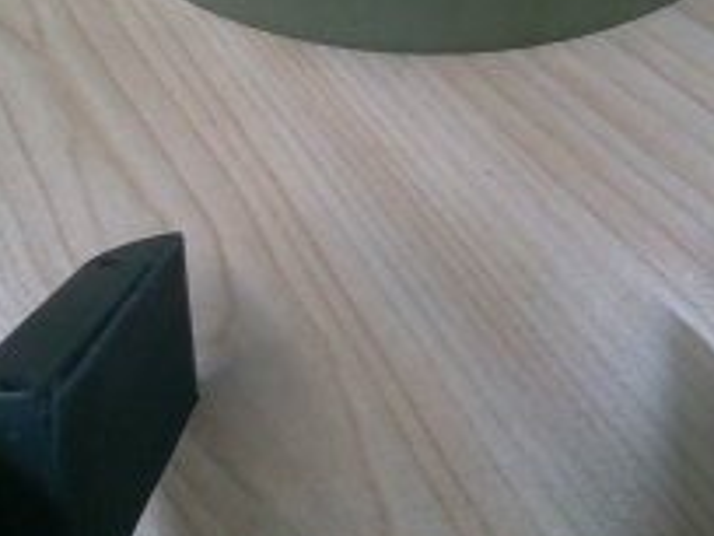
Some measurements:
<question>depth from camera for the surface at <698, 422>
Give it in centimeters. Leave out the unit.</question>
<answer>10.0</answer>
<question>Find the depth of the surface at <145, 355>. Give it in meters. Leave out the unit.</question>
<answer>0.077</answer>
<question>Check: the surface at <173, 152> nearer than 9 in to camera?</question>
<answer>Yes</answer>
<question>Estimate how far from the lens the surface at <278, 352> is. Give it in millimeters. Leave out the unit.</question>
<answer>107</answer>
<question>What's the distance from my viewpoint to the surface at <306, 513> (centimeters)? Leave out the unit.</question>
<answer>9.8</answer>
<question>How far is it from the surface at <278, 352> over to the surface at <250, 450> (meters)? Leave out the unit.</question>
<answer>0.014</answer>
